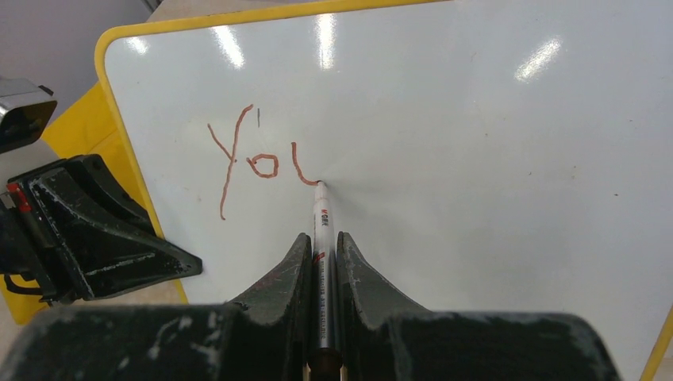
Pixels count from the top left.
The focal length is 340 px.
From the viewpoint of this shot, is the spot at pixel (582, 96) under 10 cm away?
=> no
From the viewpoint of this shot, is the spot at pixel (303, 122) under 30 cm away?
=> yes
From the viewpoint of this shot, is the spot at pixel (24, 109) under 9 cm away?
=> no
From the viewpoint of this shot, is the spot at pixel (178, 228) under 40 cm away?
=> yes
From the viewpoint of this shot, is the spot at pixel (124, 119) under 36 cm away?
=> yes
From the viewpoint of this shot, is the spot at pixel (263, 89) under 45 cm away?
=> yes
